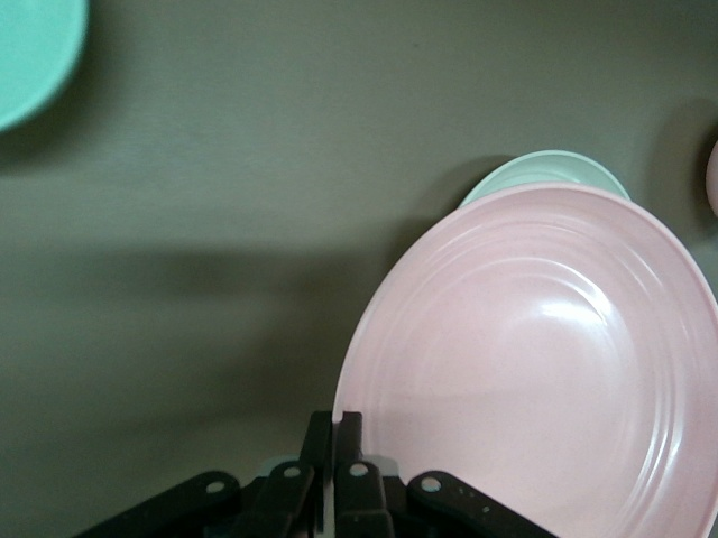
The spot at <79, 70> or the spot at <629, 414>: which one is nearer the camera?

spot at <629, 414>

Which object lies further away from the lens, the spot at <352, 219> or the spot at <162, 54>?

spot at <352, 219>

Let me know the depth of the spot at <121, 475>. (Unit: centimetres) Leave out the unit.

25.7

what's the real distance the spot at <629, 414> to the spot at <352, 219>
(Unit: centimetres) Leave out the unit.

18.4

If I'm looking through this camera, how far away is the spot at <526, 298> (centimetres)? Leave out the unit.

17.1

